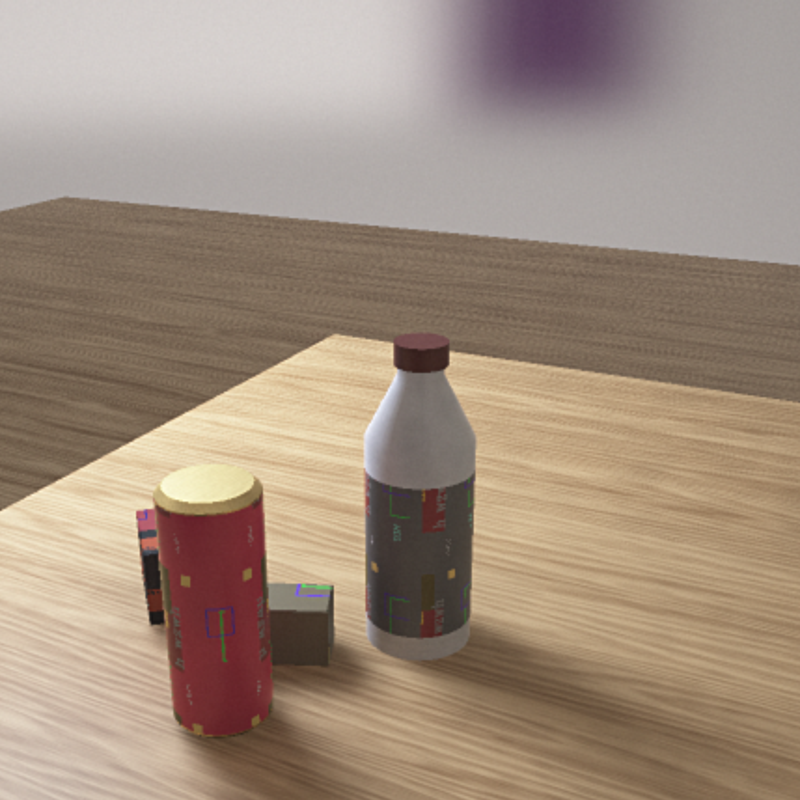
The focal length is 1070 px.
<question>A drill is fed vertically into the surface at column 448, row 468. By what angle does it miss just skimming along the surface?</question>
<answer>0 deg</answer>
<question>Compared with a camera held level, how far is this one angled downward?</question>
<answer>20 deg</answer>
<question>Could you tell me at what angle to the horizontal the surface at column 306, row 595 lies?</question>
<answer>0 deg</answer>
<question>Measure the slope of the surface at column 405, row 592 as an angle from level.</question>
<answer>90 deg</answer>
